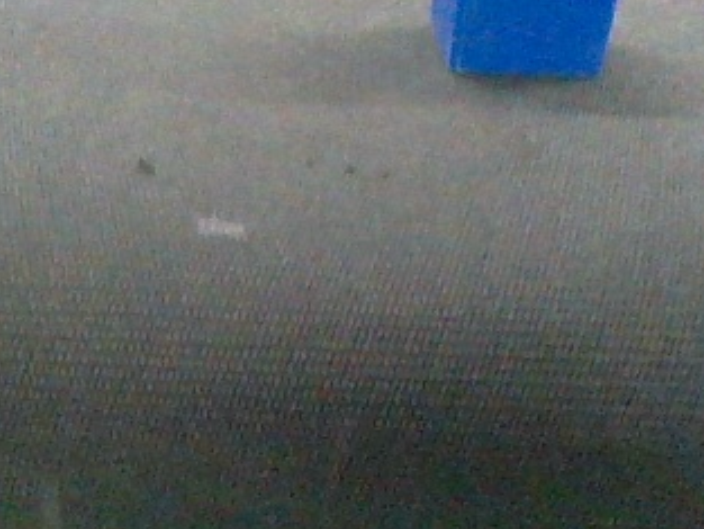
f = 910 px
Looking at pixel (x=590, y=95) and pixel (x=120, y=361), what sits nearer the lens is pixel (x=120, y=361).
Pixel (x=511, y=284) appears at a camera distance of 18.6 cm.
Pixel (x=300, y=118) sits 24.3 cm from the camera.
